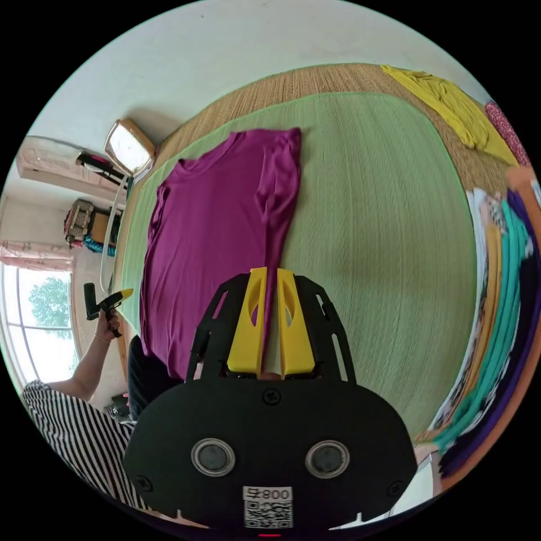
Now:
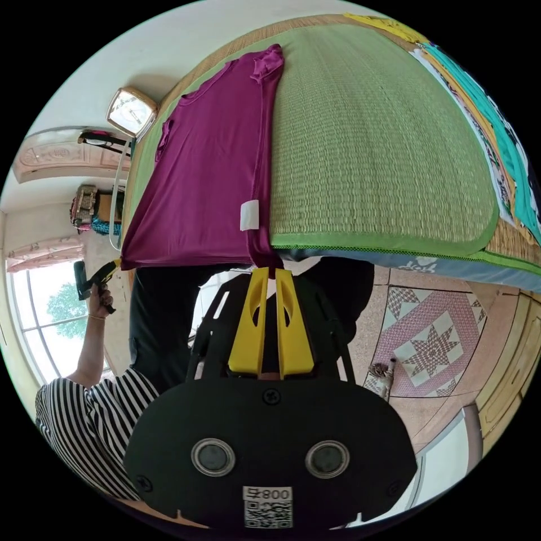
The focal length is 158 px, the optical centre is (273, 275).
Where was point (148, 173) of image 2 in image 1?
[141, 245]
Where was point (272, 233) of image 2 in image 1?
hidden
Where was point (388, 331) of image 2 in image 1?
hidden
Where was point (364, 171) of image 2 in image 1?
hidden
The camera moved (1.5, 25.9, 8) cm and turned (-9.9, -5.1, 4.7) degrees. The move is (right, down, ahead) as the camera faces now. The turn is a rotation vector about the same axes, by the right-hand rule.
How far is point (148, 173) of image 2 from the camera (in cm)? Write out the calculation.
Same point in image 1: (141, 245)
Lens distortion: too large to triangulate
Depth by eye ≈ 46.1 cm
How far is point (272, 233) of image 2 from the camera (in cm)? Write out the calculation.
Same point in image 1: hidden, so can't triangulate
Depth by eye ≈ 19.5 cm
